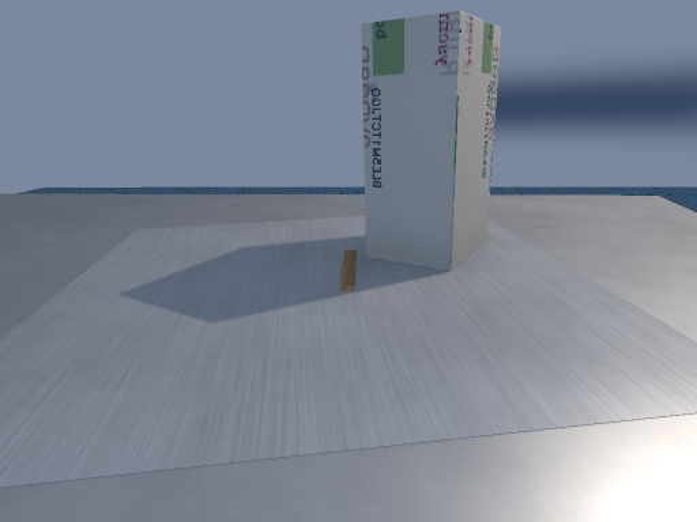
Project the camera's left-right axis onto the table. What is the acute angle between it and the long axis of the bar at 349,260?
about 88 degrees

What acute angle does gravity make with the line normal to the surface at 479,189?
about 90 degrees

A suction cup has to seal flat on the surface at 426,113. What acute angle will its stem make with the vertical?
about 90 degrees

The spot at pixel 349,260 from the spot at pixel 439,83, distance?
about 13 centimetres

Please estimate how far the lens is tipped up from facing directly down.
about 71 degrees

